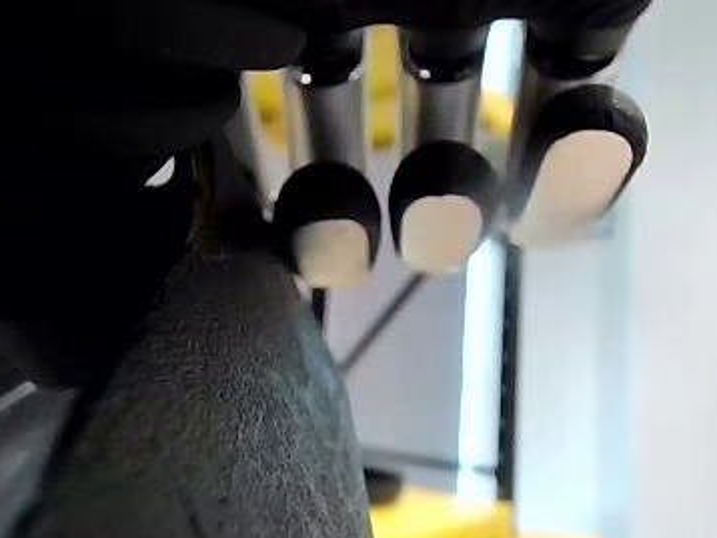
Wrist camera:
camera range to the spot at pixel (x=503, y=483) (m): 1.09
3D distance between the spot at pixel (x=19, y=523) and the spot at pixel (x=333, y=101) (m): 0.08
viewer distance to the spot at pixel (x=247, y=13) (m): 0.06
